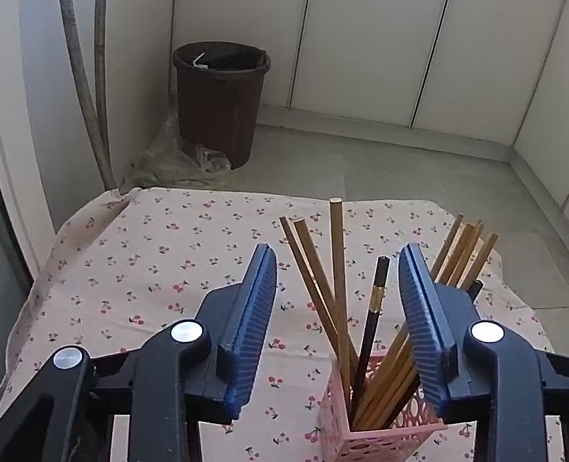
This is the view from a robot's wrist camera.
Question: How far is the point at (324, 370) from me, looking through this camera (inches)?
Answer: 15.6 inches

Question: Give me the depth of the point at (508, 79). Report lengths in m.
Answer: 1.093 metres

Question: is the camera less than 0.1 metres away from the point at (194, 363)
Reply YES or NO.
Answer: YES

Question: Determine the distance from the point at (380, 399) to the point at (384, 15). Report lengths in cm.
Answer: 104.9 centimetres

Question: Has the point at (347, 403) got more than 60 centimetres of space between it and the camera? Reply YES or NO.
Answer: NO

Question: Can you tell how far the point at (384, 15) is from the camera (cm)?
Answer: 100.8 centimetres

